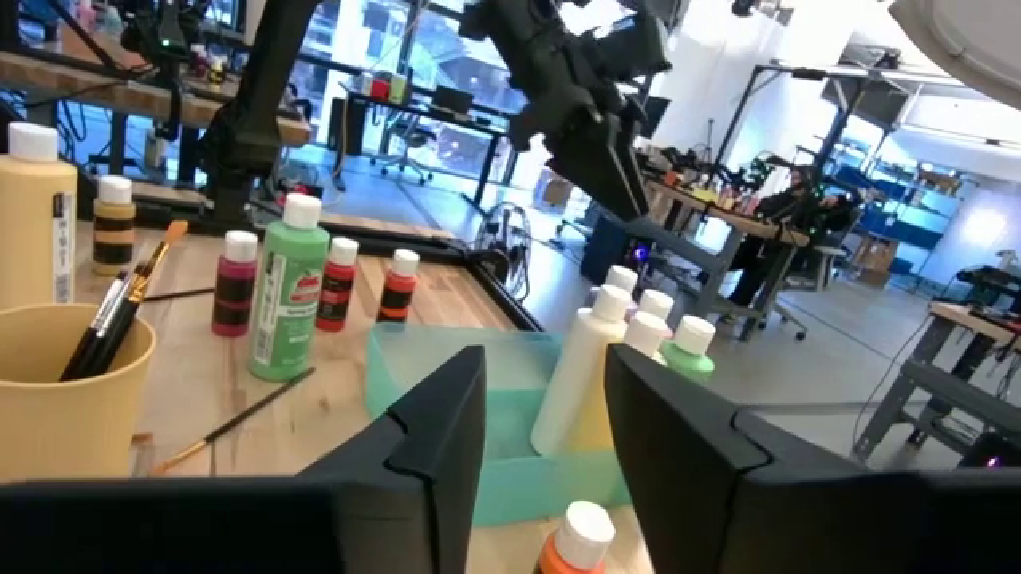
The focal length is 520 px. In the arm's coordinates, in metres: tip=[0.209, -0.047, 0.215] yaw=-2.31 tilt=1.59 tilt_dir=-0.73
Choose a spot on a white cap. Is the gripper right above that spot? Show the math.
White cap: pixel (583, 539)
Where the gripper would land: below the picture
Error right in the picture ≈ 0.065 m
Error up in the picture ≈ 0.104 m
Picture right, in the arm's axes = (cos(yaw), sin(yaw)) = (cos(-2.31), sin(-2.31)) = (-0.674, -0.739)
Picture up, in the arm's axes = (-sin(yaw), cos(yaw)) = (0.739, -0.674)
Move = error right · picture right + error up · picture up = 0.065 · (-0.674, -0.739) + 0.104 · (0.739, -0.674) = (0.033, -0.118) m
Goal = tip + move = (0.209, -0.047) + (0.033, -0.118) = (0.242, -0.165) m
Length of the move = √(0.033² + (-0.118)²) = 0.123 m
Lined up (within 0.02 m)? 0.123 ≥ 0.02, so no
